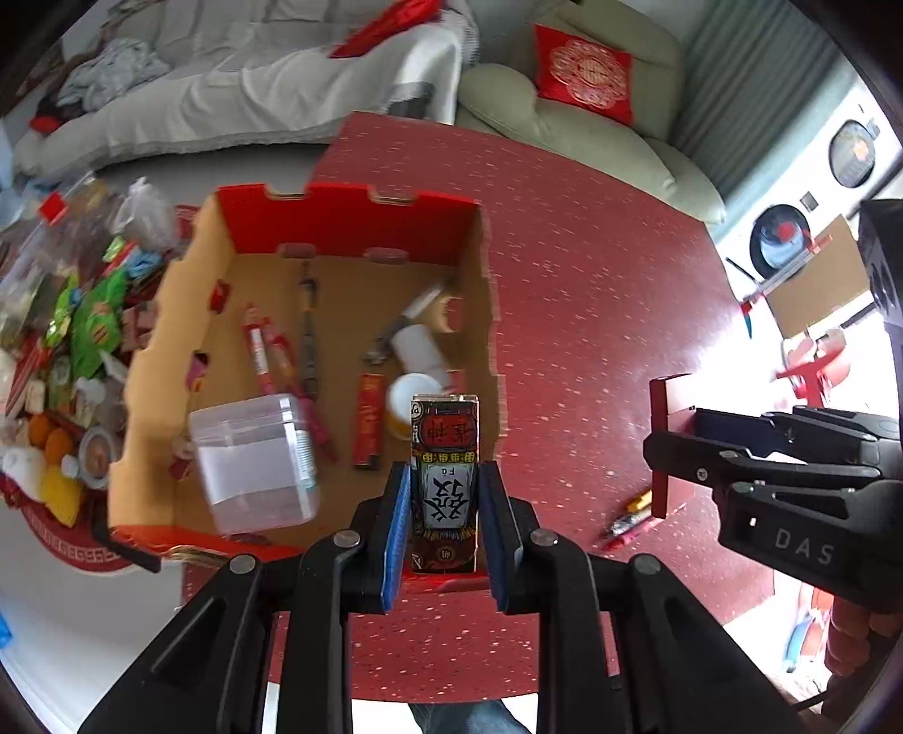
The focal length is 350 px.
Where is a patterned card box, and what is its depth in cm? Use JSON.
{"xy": [445, 480], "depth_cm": 11.1}
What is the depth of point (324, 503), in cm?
23.5
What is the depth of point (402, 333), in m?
0.269
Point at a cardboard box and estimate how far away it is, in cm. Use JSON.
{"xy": [485, 338], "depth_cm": 24.8}
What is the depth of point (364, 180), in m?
0.365
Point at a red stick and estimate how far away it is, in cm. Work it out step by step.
Location: (367, 420)
Opposite edges: (366, 469), (373, 373)
Size in the image = √((373 - 366)² + (469 - 373)²) = 96 px
True size ≈ 7.4 cm
Distance from the camera = focal length · true size / size in the image = 350 · 7.4 / 96 = 27.0 cm
